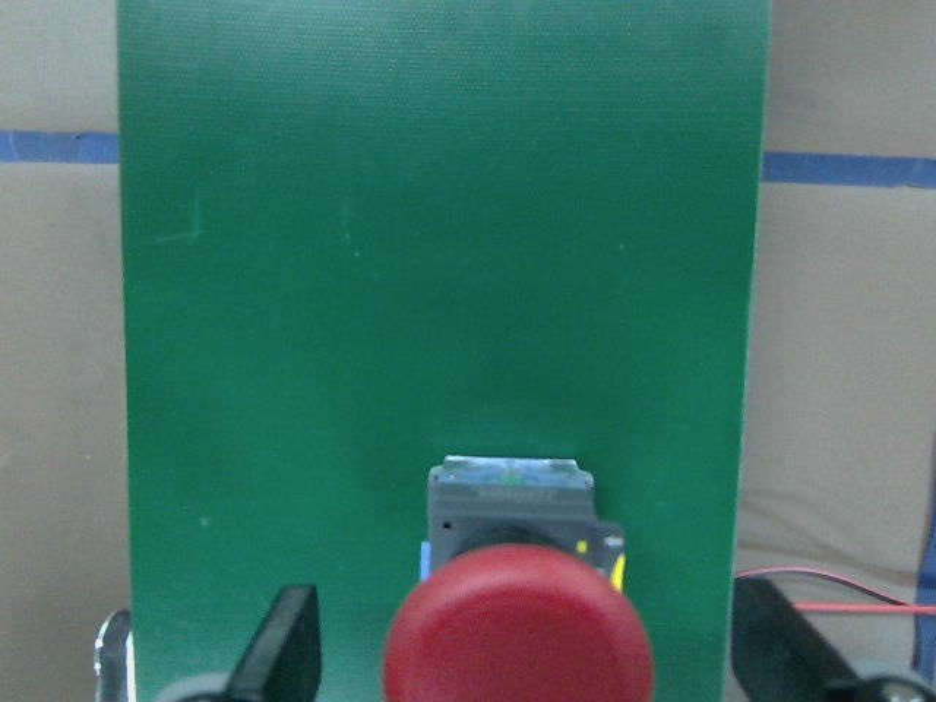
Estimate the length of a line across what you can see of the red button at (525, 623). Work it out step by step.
True size ≈ 5.0 cm
Edge pixels: (394, 623), (641, 623)
Apparent size = 641 - 394 = 247 px
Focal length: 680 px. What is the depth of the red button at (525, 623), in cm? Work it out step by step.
Depth = focal length * true size / apparent size = 680 * 5.0 / 247 = 13.8 cm
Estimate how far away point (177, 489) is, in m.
0.17
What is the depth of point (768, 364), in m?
0.23
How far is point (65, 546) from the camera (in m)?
0.25
